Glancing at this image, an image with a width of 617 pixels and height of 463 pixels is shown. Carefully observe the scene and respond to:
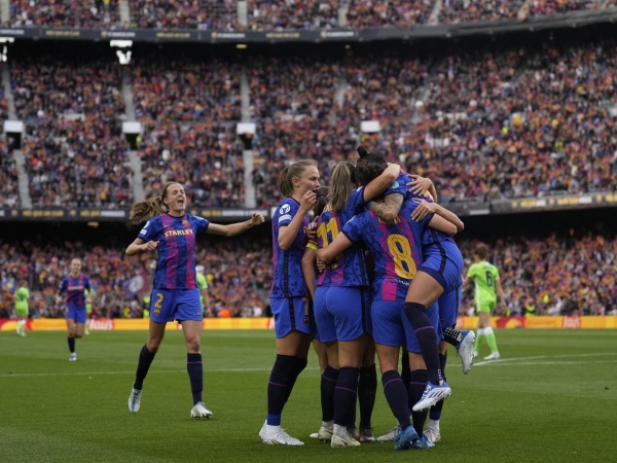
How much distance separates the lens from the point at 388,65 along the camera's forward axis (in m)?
60.1

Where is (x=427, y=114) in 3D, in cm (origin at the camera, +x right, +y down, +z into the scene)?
(607, -597, 5761)

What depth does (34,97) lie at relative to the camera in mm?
57398

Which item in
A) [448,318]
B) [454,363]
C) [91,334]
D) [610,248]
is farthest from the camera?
[610,248]

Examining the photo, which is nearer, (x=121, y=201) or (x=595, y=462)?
(x=595, y=462)

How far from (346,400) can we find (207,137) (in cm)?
4856

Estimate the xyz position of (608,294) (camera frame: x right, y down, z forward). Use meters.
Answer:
(12.99, 2.74, 49.16)

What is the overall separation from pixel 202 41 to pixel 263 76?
14.6ft

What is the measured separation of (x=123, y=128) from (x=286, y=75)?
9.49 meters

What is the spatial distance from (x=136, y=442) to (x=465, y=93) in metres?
49.1

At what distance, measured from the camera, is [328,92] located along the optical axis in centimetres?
5970

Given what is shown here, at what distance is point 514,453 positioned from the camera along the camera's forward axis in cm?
923

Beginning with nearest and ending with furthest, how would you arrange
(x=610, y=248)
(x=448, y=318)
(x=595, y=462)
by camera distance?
(x=595, y=462) < (x=448, y=318) < (x=610, y=248)

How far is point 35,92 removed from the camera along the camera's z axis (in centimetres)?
5762

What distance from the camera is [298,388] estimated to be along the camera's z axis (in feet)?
55.8

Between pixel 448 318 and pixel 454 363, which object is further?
pixel 454 363

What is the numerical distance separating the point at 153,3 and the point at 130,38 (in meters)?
3.79

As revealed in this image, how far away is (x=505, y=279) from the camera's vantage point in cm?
5231

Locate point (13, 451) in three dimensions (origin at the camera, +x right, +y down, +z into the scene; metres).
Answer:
(-2.54, 1.90, 9.61)

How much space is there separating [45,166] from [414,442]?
158 ft

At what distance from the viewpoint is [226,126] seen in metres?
58.2

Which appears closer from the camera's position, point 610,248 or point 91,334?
point 91,334

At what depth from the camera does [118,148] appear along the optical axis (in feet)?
185
